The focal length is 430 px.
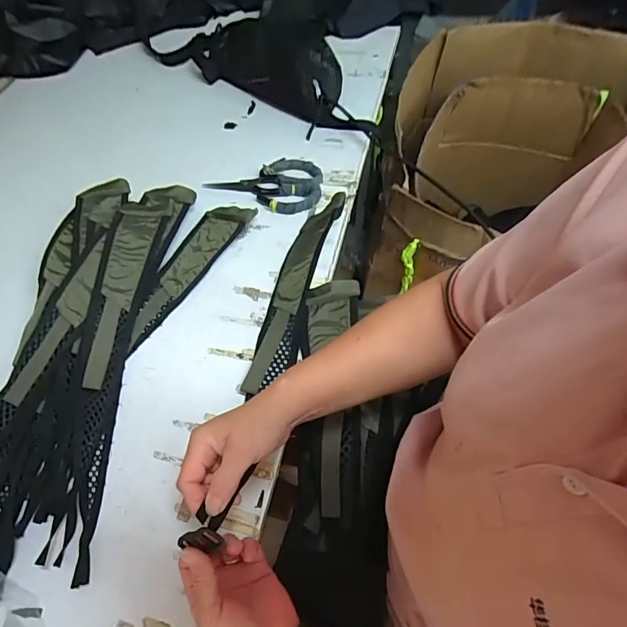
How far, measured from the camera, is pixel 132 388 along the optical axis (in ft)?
1.695

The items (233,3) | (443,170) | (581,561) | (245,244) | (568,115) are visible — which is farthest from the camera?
(443,170)

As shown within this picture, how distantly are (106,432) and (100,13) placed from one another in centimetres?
93.8

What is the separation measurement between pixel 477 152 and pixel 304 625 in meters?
1.365

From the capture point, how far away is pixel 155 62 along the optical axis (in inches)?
35.59

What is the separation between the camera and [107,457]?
0.465 metres

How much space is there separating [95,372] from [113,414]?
2.27 inches

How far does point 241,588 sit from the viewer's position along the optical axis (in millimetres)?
336

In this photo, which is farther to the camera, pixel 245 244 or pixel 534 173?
pixel 534 173

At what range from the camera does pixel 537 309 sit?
286mm

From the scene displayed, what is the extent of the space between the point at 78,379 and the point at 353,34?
83.3 centimetres

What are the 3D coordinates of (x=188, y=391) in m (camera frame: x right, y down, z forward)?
(-0.161, 0.101, 0.524)

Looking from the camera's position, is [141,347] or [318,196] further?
[318,196]

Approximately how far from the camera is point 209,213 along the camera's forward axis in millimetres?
678

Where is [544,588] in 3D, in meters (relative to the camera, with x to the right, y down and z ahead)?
(0.114, 0.139, 0.215)

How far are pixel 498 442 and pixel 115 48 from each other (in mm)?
1065

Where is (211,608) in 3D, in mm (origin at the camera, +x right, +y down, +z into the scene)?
(-79, 229, 295)

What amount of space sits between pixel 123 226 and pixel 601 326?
55.8cm

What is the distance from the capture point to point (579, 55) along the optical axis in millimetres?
1241

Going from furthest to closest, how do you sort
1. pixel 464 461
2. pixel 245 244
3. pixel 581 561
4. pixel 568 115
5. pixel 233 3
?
pixel 568 115 → pixel 233 3 → pixel 245 244 → pixel 464 461 → pixel 581 561

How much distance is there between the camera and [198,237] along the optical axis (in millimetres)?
643

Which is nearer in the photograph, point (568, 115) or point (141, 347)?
point (141, 347)

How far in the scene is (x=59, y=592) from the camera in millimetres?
380
